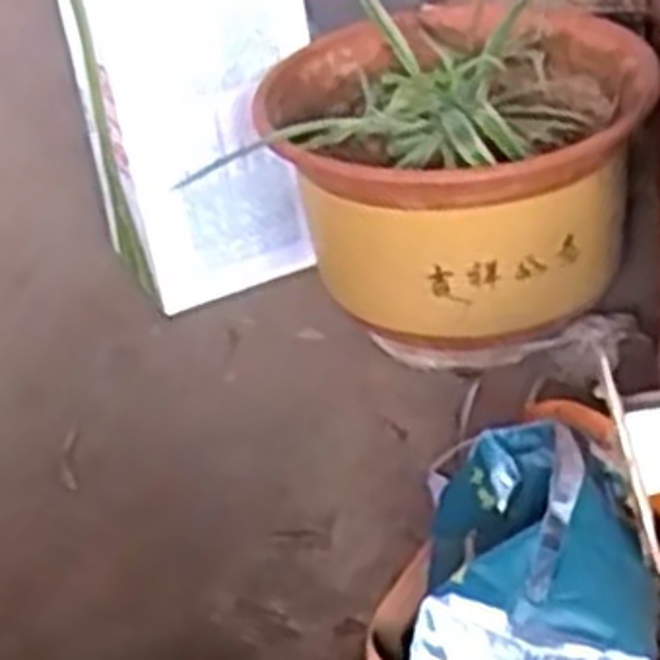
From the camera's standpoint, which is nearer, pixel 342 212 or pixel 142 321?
pixel 342 212

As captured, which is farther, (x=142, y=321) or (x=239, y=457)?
(x=142, y=321)

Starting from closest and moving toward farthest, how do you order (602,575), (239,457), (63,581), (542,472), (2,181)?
1. (602,575)
2. (542,472)
3. (63,581)
4. (239,457)
5. (2,181)

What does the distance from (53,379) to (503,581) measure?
0.596 meters

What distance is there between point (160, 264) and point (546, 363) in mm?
311

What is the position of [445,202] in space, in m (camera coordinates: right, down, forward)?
(0.074, -0.081, 0.828)

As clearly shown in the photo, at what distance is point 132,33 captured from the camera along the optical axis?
3.120 ft

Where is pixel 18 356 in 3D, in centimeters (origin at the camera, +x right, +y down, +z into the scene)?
(-24.7, 2.0, 105.9)

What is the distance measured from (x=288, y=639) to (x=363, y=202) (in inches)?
11.14

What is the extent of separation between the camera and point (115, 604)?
2.660 feet

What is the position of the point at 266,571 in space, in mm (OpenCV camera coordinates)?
(-38, 148, 814)

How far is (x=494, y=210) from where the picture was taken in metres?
0.836

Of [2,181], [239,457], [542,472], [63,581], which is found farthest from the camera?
[2,181]

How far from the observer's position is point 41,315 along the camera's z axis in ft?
3.617

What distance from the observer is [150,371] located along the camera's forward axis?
1.016 m

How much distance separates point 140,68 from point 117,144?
0.231 feet

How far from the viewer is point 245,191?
40.07 inches

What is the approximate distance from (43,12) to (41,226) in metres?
0.528

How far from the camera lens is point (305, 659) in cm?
74.9

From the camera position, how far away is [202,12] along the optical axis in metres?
0.947

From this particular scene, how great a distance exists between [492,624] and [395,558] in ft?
1.060

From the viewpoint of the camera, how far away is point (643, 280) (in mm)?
1121

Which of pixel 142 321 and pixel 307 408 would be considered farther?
pixel 142 321
